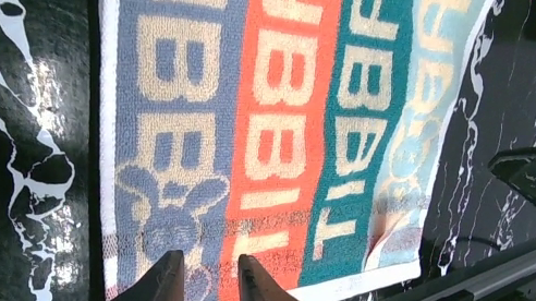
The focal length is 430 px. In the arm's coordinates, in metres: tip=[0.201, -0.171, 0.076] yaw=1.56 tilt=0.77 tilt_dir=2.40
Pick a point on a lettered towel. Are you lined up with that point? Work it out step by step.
Lettered towel: at (281, 79)
Going straight down, the gripper lands at: (141, 215)
Offset right in the image ≈ 0.078 m
Offset up in the image ≈ 0.061 m
Image right, in the arm's axes = (cos(yaw), sin(yaw)) = (cos(1.56), sin(1.56)) = (0.011, 1.000)
Image up, in the arm's axes = (-sin(yaw), cos(yaw)) = (-1.000, 0.011)
Move = offset right × image right + offset up × image up = 0.078 × (0.011, 1.000) + 0.061 × (-1.000, 0.011) = (-0.060, 0.079) m
Target = tip + move = (0.201, -0.171) + (-0.060, 0.079) = (0.141, -0.092) m
Length of the move = √((-0.060)² + 0.079²) = 0.099 m
Lined up (within 0.02 m)? 0.099 ≥ 0.02, so no
